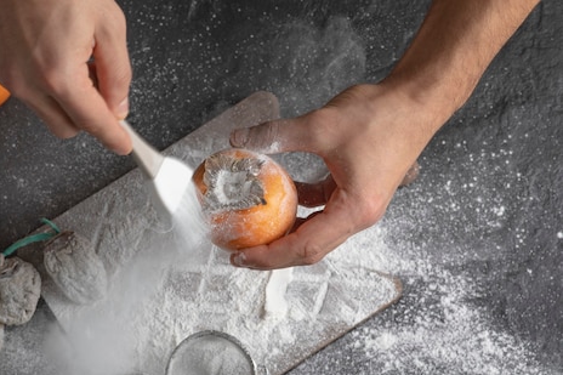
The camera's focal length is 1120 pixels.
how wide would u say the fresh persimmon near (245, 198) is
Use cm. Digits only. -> 7.1
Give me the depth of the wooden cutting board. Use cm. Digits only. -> 84.7
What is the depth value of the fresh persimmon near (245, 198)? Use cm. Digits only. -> 73.0
